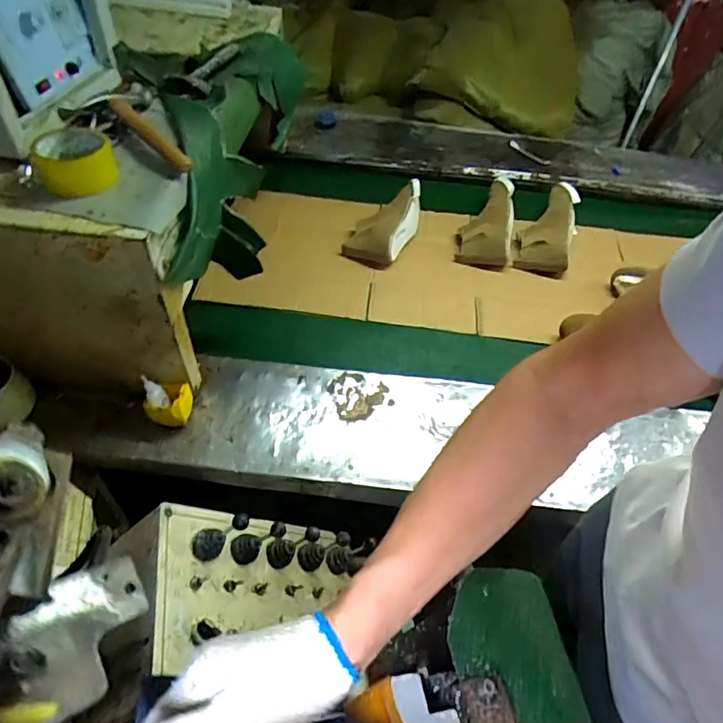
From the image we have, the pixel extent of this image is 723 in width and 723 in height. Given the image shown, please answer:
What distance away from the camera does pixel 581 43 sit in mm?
1832

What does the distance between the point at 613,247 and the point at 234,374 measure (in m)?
0.95

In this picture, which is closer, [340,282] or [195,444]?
[195,444]

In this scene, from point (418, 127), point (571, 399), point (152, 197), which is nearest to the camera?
point (571, 399)

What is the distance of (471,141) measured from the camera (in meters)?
1.49

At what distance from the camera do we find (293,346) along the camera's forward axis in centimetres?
113.2

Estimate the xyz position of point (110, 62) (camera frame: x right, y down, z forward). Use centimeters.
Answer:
(-42.8, -51.0, 88.3)

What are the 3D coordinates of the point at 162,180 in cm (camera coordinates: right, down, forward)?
(-27.6, -25.2, 72.0)

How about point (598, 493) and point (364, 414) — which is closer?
point (598, 493)

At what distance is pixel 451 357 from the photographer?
1.14m

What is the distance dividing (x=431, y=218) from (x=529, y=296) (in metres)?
0.31

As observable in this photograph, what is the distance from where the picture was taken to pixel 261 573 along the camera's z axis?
0.71 m

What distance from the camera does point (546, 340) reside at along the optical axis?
44.44 inches

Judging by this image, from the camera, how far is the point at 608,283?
1209 mm

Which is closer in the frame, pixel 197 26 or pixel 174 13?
pixel 197 26

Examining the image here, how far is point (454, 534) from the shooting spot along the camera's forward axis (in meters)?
0.37

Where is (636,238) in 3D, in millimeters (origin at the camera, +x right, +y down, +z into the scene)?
(695, -312, 1309)

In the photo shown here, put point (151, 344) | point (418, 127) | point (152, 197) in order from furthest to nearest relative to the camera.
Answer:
1. point (418, 127)
2. point (151, 344)
3. point (152, 197)

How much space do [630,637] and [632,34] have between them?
219.6 centimetres

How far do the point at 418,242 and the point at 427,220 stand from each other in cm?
6.4

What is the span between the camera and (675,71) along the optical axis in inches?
80.50

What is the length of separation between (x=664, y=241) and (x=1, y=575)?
4.750 feet

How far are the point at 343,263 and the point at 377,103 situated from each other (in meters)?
1.11
